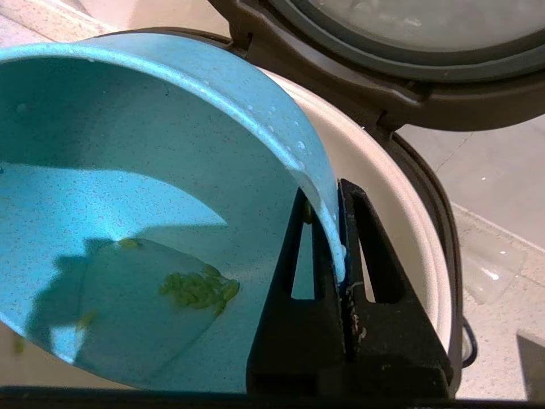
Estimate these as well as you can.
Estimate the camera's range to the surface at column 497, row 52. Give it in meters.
0.190
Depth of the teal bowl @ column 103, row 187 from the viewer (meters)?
0.143
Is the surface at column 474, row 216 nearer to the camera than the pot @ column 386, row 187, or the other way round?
pot @ column 386, row 187
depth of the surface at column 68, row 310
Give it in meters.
0.130
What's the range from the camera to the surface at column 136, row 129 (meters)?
0.131
